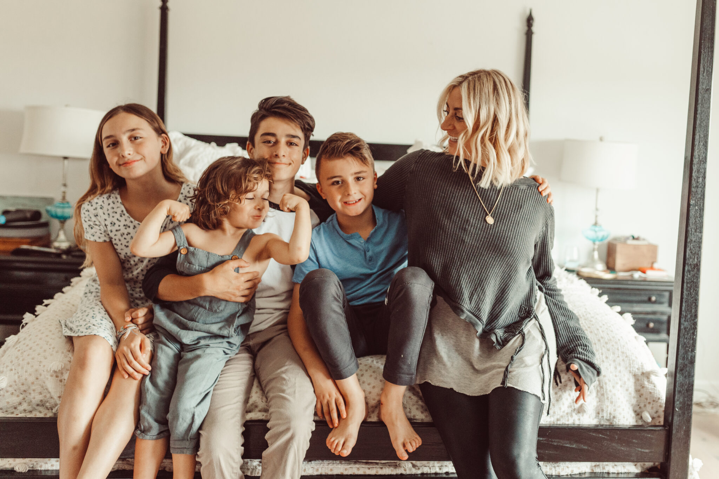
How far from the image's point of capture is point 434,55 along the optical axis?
2604mm

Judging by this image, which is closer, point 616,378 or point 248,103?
point 616,378

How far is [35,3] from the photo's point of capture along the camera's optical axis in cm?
246

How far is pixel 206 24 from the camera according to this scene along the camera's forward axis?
2.51 m

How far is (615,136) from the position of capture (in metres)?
2.70

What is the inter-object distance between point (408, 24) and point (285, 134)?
152 centimetres

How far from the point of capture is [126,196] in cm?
138

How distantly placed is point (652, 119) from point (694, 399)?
145cm

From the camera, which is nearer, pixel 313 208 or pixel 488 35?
pixel 313 208

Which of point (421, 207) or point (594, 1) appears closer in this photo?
point (421, 207)

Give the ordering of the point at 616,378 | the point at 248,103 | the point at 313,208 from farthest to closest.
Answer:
the point at 248,103 → the point at 313,208 → the point at 616,378

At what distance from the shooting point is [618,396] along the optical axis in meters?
1.16

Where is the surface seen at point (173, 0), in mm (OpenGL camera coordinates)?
(-928, 1192, -2488)

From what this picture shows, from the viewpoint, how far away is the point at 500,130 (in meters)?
1.17

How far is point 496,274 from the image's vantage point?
113 centimetres

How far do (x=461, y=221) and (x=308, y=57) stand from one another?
173cm

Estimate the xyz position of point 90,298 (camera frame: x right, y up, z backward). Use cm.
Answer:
(-70, -15, -129)

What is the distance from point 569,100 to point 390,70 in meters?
0.98

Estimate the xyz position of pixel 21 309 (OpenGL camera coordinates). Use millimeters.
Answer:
(-1451, -302, -2143)

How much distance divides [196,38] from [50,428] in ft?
6.67

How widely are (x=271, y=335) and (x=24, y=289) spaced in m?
1.52

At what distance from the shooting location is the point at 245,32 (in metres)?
2.52

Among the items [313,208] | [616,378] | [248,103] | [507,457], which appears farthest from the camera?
[248,103]
